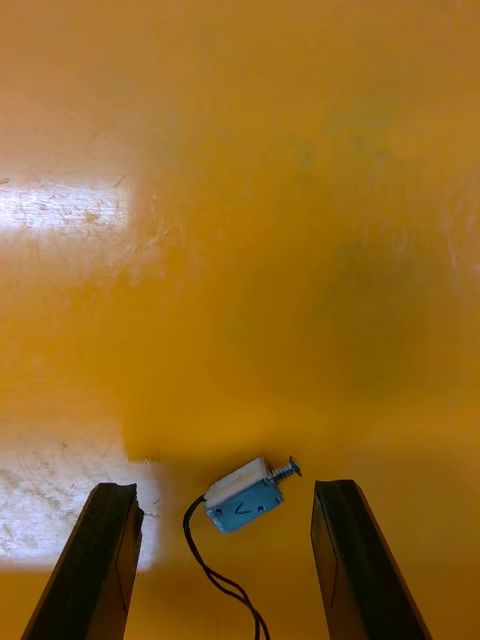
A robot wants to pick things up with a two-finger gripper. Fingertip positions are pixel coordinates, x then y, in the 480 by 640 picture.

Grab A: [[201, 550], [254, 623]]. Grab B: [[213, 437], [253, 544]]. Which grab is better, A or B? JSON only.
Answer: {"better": "B", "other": "misses"}

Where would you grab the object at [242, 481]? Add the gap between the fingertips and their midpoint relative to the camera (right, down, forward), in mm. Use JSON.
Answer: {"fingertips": [[220, 441], [280, 523]], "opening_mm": 33, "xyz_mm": [6, 51, 116]}

